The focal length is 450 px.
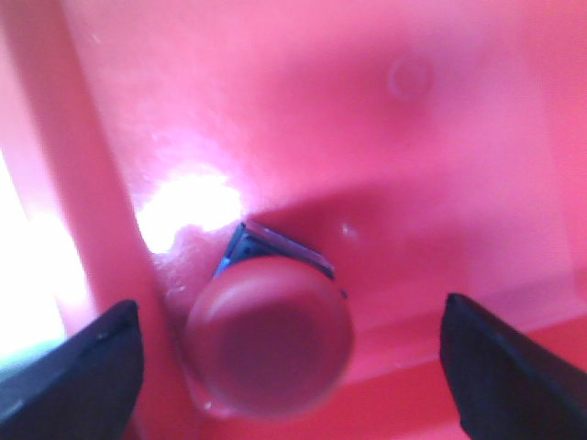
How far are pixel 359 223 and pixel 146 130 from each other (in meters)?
0.088

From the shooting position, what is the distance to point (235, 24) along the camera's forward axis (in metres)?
0.164

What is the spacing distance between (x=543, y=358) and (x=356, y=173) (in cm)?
10.2

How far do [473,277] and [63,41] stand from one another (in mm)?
176

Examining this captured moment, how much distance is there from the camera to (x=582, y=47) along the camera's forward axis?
0.173 metres

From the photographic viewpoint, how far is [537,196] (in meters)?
0.180

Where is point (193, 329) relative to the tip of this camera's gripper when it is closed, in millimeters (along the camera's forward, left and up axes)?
(-17, 24, 5)

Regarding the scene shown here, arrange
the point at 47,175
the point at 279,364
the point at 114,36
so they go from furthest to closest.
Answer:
1. the point at 114,36
2. the point at 47,175
3. the point at 279,364

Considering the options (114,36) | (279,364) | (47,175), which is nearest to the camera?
(279,364)

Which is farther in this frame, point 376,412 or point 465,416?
point 376,412

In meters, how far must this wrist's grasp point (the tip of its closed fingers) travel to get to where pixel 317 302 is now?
0.022

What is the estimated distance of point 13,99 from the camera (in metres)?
0.135

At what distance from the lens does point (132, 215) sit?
16.8 cm

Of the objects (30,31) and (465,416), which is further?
(30,31)

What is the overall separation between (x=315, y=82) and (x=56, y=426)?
0.441 feet

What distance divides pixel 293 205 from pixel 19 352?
0.116 meters

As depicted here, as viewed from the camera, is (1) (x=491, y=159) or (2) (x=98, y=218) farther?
(1) (x=491, y=159)

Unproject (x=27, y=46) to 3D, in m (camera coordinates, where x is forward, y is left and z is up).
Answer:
(0.142, 0.082, 0.051)

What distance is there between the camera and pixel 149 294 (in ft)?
0.556

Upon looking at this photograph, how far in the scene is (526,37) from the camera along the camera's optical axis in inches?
6.74

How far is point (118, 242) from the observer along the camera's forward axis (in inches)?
6.36

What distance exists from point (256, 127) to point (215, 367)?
0.096 meters

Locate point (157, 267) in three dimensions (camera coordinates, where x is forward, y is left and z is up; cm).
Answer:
(17.1, 5.0, -2.2)

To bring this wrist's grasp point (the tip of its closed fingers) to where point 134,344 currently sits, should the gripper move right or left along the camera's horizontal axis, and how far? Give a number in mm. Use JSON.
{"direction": "left", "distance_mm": 40}

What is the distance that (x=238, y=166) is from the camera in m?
0.170

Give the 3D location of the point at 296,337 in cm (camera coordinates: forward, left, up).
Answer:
(9.8, -0.1, -2.8)

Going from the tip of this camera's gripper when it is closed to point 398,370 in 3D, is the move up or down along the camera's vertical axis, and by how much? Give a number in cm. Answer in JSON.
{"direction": "down", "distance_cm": 3.2}
